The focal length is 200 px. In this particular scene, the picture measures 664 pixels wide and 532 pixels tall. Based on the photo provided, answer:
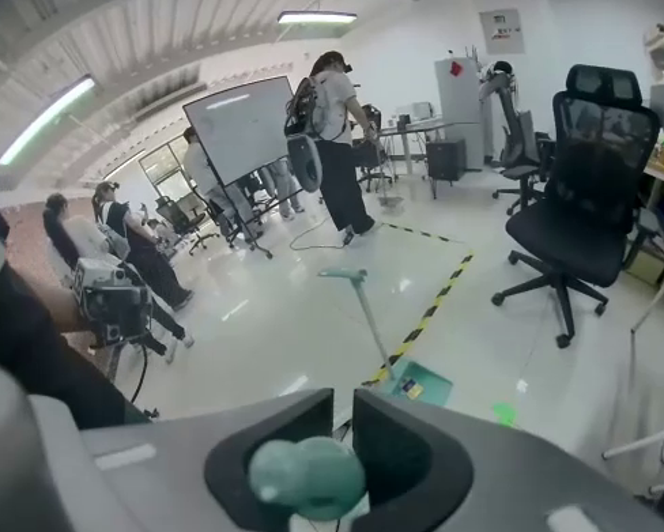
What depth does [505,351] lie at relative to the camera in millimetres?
712

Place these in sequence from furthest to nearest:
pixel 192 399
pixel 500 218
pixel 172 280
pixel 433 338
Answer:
1. pixel 172 280
2. pixel 500 218
3. pixel 192 399
4. pixel 433 338

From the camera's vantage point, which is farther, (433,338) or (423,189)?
(423,189)

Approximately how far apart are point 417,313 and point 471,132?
284.7cm

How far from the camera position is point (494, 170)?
245.0cm

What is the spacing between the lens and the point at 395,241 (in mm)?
1721

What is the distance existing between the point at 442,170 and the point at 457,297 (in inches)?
86.19

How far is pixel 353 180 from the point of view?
1.711 metres

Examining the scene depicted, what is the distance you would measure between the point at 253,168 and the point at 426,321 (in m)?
2.233

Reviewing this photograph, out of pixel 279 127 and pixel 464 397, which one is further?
pixel 279 127

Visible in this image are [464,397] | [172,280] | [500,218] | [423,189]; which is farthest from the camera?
[423,189]

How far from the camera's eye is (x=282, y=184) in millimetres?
2854

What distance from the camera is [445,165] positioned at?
2413 mm

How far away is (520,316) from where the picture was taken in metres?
0.805

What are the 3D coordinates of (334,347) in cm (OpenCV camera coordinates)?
(0.8, 45.4, 108.8)

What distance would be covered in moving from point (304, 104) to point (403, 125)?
3.967 ft

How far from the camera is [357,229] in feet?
6.370

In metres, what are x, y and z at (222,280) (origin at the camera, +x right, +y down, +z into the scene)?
(-1.294, 0.154, 2.293)

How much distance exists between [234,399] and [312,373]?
524mm

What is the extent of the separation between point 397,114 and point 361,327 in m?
3.038

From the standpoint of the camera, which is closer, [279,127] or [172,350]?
[172,350]

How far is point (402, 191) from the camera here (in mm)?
2625

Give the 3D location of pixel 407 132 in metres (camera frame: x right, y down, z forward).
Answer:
(0.746, -1.388, 1.883)
